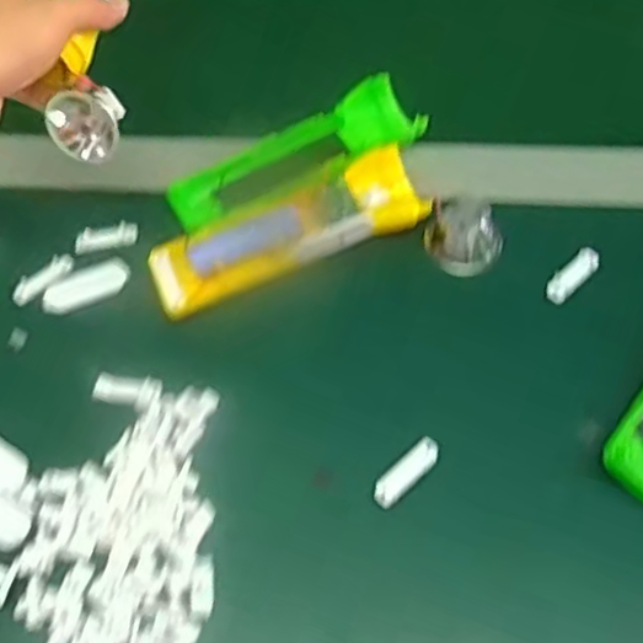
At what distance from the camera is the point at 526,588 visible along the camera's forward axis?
0.419 metres

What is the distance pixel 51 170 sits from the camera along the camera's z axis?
1.750ft

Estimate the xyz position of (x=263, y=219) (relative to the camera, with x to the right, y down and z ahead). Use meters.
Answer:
(-0.033, -0.059, 0.464)

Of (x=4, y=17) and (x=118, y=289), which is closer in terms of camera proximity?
(x=4, y=17)

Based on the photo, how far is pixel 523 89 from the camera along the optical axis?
72.7 centimetres

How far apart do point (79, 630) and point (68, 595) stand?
17 mm

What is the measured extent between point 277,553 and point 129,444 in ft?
0.340

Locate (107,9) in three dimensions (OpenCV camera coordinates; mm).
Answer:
(-124, -181, 460)

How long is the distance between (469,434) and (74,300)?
9.57 inches

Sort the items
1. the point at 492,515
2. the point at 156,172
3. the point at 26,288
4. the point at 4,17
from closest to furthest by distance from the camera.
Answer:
the point at 4,17 → the point at 492,515 → the point at 26,288 → the point at 156,172

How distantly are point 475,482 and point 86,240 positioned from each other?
27.1 cm

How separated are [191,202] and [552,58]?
396 millimetres

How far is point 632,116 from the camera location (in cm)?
69.9

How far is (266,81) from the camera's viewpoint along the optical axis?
2.422 ft

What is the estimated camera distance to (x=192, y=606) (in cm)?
38.9

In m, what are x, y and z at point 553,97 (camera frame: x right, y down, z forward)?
(0.209, -0.201, 0.719)

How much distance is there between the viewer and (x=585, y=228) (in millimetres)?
473

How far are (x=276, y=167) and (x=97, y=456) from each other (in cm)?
22.1

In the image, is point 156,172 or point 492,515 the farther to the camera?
point 156,172

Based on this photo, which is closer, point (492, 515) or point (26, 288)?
point (492, 515)

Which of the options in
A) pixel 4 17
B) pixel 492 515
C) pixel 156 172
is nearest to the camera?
pixel 4 17

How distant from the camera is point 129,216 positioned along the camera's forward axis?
505 mm

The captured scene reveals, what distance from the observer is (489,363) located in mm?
463
